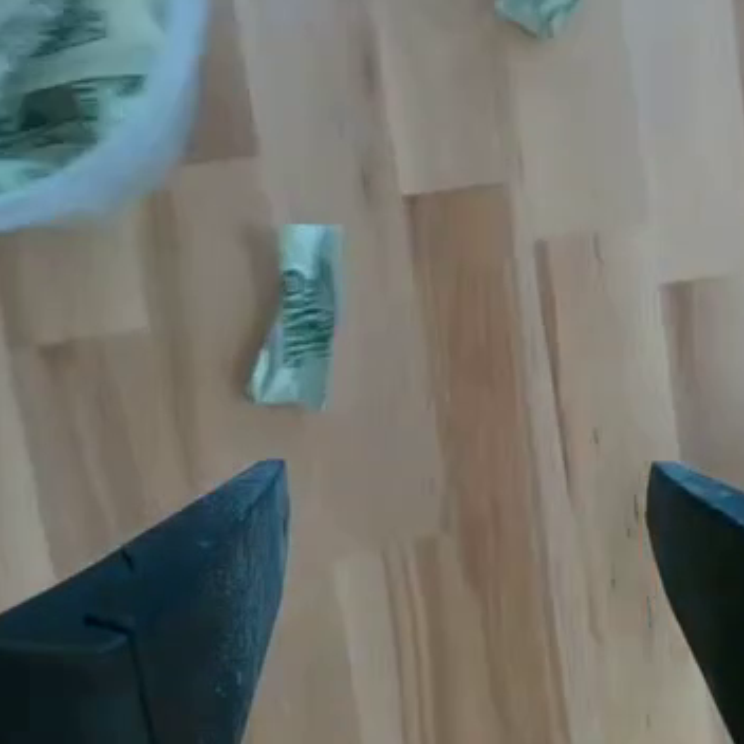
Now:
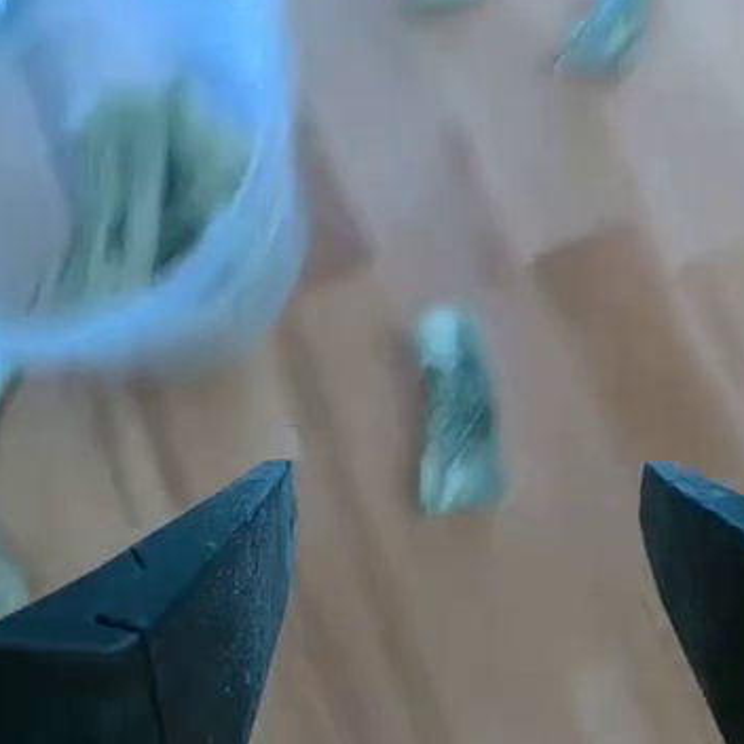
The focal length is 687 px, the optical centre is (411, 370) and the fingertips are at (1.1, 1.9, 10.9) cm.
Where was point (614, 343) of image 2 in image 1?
[455, 294]
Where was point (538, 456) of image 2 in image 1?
[361, 376]
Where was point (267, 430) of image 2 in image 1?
[119, 300]
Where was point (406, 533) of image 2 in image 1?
[228, 411]
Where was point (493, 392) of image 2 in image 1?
[336, 309]
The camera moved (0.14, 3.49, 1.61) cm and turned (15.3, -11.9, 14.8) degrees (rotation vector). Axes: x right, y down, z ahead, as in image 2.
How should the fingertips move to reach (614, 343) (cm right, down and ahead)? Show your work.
Same point in image 1: (455, 294)
Lens distortion: small
Without the rotation = (455, 294) rotated by (-15.3, 11.9, -14.8) degrees = (604, 450)
Disparity in y = 450 - 343 = 107 px
Pixels from centre = 450 - 370 = 80 px
Depth = (focal length · move down - pixels from centre · move ahead) / disparity = (687 · 3.49 - 80 · 1.61) / 107 = (2397.63 - 128.8) / 107 = 2268.83 / 107 = 21.2 cm
Right of the camera = (x - centre x) · depth / focal length = (614 - 411) · 21.2 / 687 = 6.3 cm
Down from the camera = (y - centre y) · depth / focal length = (343 - 370) · 21.2 / 687 = -0.8 cm
Offset = (right, down, depth) - fingertips = (6.3, -0.8, 21.2) - (1.1, 1.9, 10.9) = (5.2, -2.7, 10.3) cm
Between the fingers? no
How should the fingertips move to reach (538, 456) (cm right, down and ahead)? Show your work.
Same point in image 1: (361, 376)
Lens distortion: small
Without the rotation = (361, 376) rotated by (-15.3, 11.9, -14.8) degrees = (532, 558)
Disparity in y = 558 - 456 = 102 px
Pixels from centre = 558 - 370 = 188 px
Depth = (focal length · move down - pixels from centre · move ahead) / disparity = (687 · 3.49 - 188 · 1.61) / 102 = (2397.63 - 302.68) / 102 = 2094.95 / 102 = 20.5 cm
Right of the camera = (x - centre x) · depth / focal length = (538 - 411) · 20.5 / 687 = 3.8 cm
Down from the camera = (y - centre y) · depth / focal length = (456 - 370) · 20.5 / 687 = 2.6 cm
Offset = (right, down, depth) - fingertips = (3.8, 2.6, 20.5) - (1.1, 1.9, 10.9) = (2.7, 0.7, 9.6) cm
Between the fingers? no
